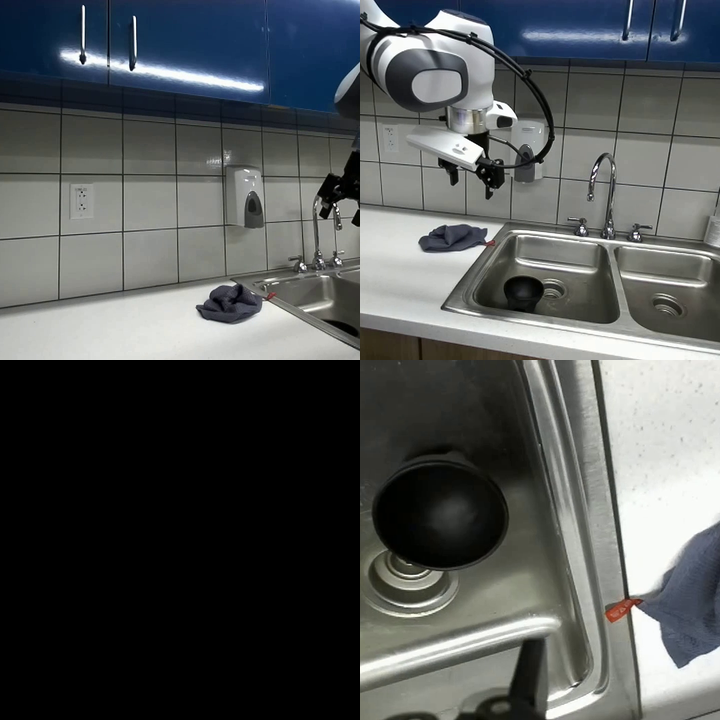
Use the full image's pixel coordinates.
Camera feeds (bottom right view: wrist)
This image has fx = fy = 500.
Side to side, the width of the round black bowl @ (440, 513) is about 118 millimetres.
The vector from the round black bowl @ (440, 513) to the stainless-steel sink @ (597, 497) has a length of 170 millimetres.
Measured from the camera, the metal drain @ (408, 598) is 614 millimetres away.
